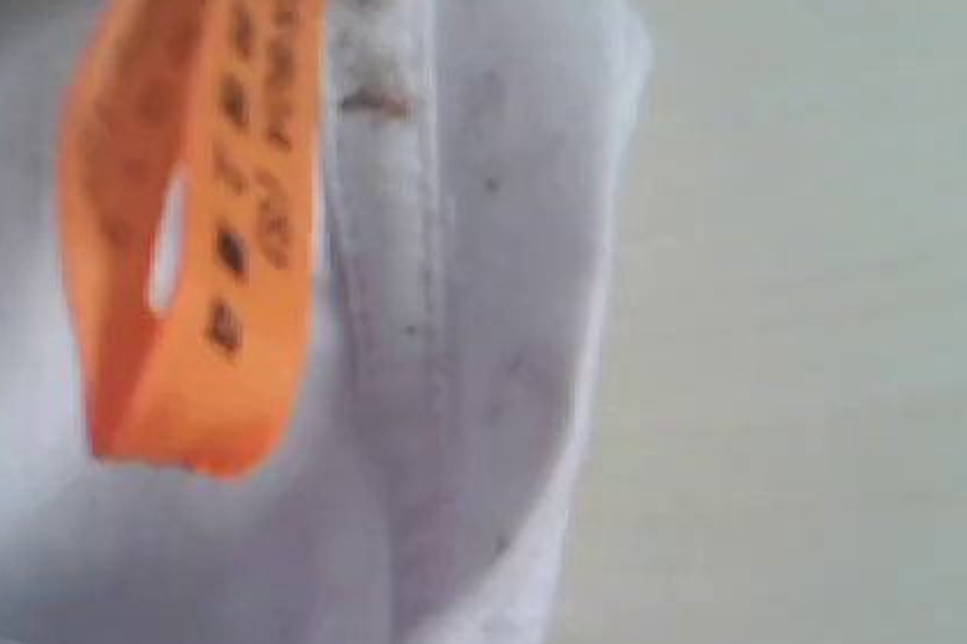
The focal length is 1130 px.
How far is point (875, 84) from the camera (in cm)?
10.6
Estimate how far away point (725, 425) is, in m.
0.116
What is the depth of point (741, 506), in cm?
11.9
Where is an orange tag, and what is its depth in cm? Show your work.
Location: (197, 72)
Edges: (59, 219), (310, 226)
Size in pixels = sqrt((310 - 59)^2 + (226 - 219)^2) = 251 px
Physical size ≈ 1.7 cm
Distance from the camera = focal length * physical size / size in pixels = 1130 * 1.7 / 251 = 7.7 cm
